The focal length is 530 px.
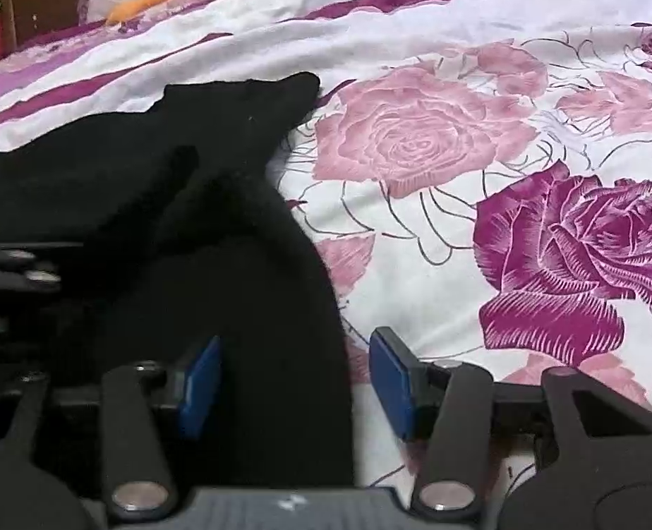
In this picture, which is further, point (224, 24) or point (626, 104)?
point (224, 24)

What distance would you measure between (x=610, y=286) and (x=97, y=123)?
347mm

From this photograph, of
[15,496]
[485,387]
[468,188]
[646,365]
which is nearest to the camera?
[15,496]

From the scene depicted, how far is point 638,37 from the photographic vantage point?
307 mm

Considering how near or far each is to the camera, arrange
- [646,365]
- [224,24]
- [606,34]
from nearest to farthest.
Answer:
1. [646,365]
2. [606,34]
3. [224,24]

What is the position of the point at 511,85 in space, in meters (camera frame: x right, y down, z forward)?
(0.108, -0.101, 0.277)

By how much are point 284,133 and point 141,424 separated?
0.211 m

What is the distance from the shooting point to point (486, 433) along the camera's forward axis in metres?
0.074

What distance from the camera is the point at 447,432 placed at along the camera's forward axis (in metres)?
0.075

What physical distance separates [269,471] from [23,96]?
77.4 cm

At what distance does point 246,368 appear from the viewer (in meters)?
0.130

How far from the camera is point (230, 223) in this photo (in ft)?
0.577

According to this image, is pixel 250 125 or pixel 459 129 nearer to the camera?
pixel 459 129

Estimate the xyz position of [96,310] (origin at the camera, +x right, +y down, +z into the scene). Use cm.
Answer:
(-7.3, 1.6, 15.8)

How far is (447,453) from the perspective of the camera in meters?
0.069

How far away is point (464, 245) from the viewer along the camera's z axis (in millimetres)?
171

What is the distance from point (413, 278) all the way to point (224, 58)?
1.069 feet

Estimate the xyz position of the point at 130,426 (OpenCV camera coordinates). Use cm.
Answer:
(-3.0, 2.5, 7.4)

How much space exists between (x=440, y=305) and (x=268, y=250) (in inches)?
2.15

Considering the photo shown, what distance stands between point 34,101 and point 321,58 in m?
0.446

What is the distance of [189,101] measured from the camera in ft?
1.127

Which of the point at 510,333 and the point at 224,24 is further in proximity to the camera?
the point at 224,24

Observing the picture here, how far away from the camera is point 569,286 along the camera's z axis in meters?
0.143
